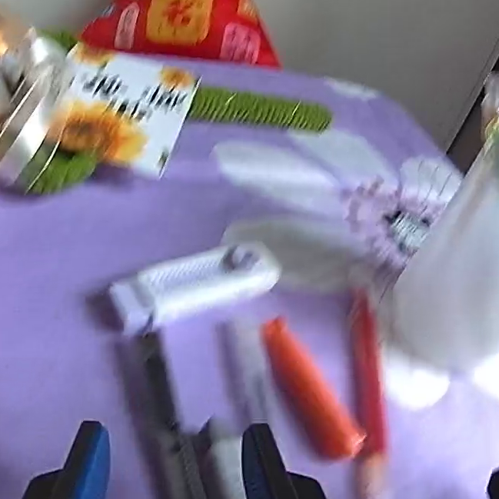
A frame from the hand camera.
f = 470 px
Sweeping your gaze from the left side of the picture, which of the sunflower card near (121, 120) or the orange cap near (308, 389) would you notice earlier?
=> the sunflower card
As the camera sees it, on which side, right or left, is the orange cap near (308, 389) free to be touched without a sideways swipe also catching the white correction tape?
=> right
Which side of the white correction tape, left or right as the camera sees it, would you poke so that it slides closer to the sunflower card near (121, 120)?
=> right
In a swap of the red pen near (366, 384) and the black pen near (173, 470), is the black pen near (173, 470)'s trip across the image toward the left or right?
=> right
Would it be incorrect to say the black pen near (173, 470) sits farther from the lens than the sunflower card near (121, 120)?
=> yes
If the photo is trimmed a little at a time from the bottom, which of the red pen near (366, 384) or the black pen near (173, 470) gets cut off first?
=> the black pen
